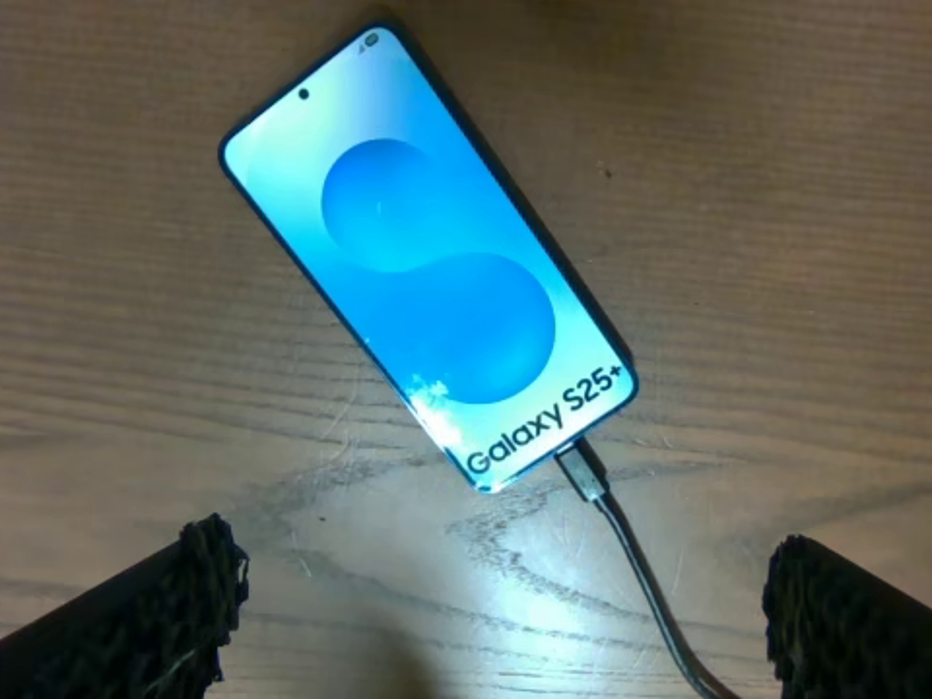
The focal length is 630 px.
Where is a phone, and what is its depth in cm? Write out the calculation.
Pixel: (364, 167)
Endpoints: (299, 79), (568, 443)
Span in pixels = sqrt((568 - 299)^2 + (443 - 79)^2) = 453 px
Physical span: about 15.6 cm
Depth = focal length * physical span / span in pixels = 630 * 15.6 / 453 = 21.7 cm
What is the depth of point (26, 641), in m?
0.062
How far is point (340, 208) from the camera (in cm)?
21.5
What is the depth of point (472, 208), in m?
0.216
